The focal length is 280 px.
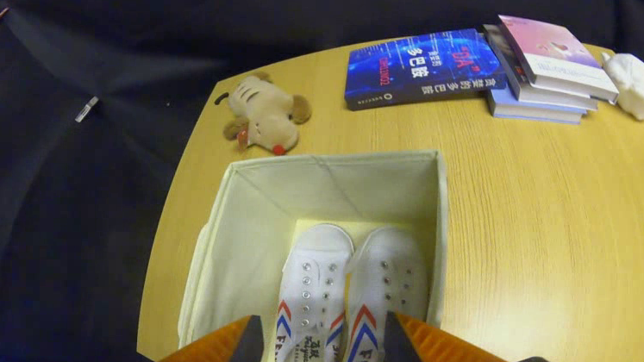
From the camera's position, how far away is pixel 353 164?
22.3 centimetres

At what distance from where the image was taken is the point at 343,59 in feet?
1.99

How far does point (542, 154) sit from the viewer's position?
0.32 meters

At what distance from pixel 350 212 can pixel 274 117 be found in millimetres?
251

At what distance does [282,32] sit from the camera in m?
0.65

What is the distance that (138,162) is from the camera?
852mm

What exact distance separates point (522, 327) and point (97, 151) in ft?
3.69

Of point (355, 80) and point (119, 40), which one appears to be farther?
point (119, 40)

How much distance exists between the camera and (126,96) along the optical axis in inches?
30.14

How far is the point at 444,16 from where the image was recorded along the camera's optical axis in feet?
1.77

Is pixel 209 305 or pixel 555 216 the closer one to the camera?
pixel 209 305

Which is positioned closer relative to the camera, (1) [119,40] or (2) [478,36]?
(2) [478,36]

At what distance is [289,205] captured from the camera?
0.33 meters

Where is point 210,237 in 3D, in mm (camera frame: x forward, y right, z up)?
(230, -98, -55)

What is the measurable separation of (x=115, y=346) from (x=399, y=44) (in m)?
1.19

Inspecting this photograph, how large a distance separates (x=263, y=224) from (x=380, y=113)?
0.977 ft

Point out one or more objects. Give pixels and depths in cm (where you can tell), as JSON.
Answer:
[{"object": "wooden table", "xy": [557, 232], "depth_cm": 25.9}, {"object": "blue book", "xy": [424, 66], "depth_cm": 41.3}, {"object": "small plush toy", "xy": [265, 115], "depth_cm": 47.7}, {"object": "storage box", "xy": [246, 188], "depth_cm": 27.4}, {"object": "white soft toy", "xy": [636, 84]}]

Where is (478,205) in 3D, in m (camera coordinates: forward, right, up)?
(0.323, 0.201, -0.032)
